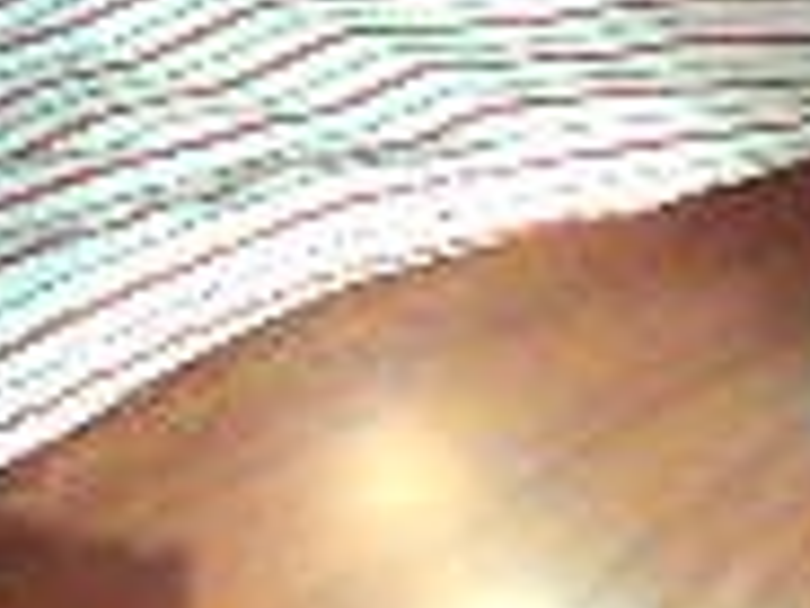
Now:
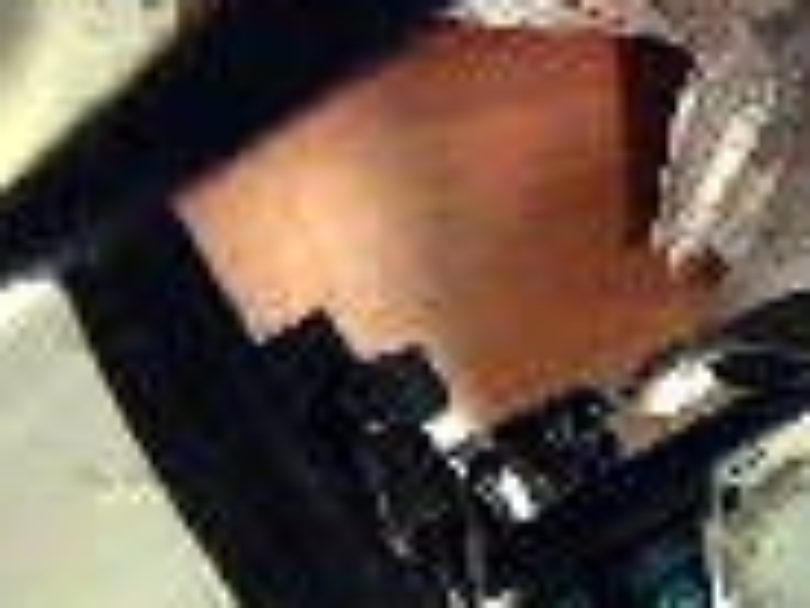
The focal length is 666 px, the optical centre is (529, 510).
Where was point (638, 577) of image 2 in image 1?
out of view
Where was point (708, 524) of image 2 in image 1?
out of view
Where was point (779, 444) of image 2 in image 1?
out of view
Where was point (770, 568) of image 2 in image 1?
out of view
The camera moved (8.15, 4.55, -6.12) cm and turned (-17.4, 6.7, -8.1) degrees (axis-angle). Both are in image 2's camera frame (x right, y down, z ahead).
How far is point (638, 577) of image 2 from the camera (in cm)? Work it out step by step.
Same point in image 1: out of view, so can't triangulate
Estimated depth ≈ 39.4 cm
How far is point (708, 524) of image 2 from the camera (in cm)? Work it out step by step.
Same point in image 1: out of view, so can't triangulate
Estimated depth ≈ 39.9 cm
